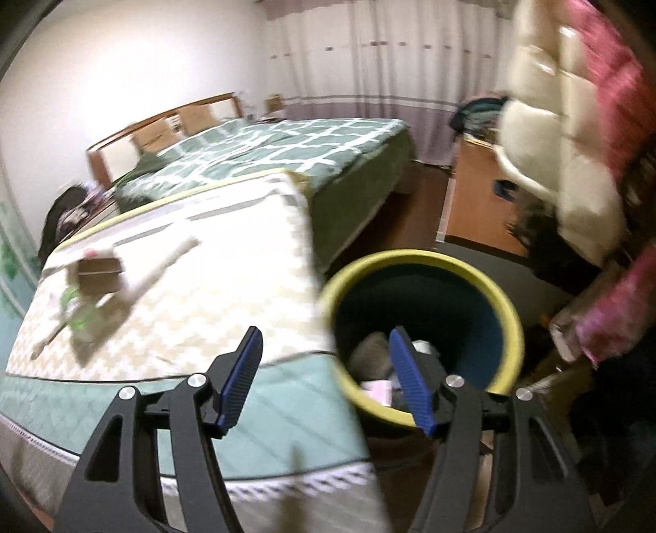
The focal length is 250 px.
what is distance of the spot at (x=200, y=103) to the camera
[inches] I'd estimate 85.5 inches.
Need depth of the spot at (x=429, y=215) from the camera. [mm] The spot at (x=429, y=215) sits about 1804 millimeters away.
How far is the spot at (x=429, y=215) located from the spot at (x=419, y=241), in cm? I'd say 38.4 centimeters.
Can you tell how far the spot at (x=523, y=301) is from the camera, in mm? Estimated at 538 millimeters.
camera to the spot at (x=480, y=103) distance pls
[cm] Roughly 147.8 centimeters from the viewpoint.
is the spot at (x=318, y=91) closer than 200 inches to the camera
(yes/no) yes
